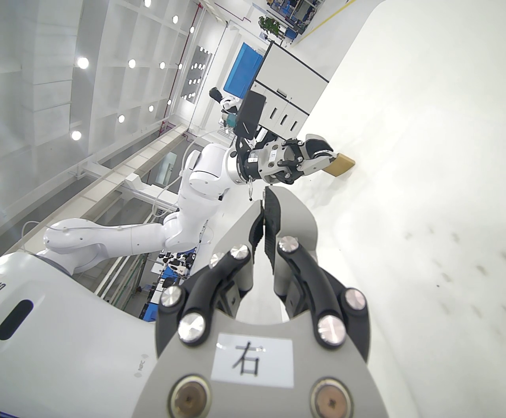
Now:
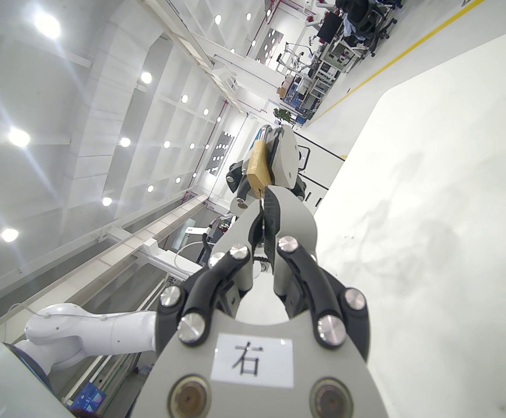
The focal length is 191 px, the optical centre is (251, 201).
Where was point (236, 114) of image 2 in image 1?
[213, 22]
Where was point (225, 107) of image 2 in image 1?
[198, 13]
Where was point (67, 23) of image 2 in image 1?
out of view
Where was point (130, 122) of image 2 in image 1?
[85, 37]
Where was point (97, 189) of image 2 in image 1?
[63, 122]
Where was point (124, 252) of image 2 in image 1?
[107, 188]
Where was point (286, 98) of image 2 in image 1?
[274, 4]
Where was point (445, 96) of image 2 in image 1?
[422, 16]
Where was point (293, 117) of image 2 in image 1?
[282, 29]
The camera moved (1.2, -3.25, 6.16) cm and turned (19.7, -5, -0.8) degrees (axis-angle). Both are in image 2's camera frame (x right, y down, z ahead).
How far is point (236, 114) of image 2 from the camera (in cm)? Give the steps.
In image 1: (213, 22)
Lens distortion: too large to triangulate
Depth ≈ 674.8 cm
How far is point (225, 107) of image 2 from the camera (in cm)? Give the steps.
In image 1: (198, 13)
Lens distortion: too large to triangulate
Depth ≈ 679.3 cm
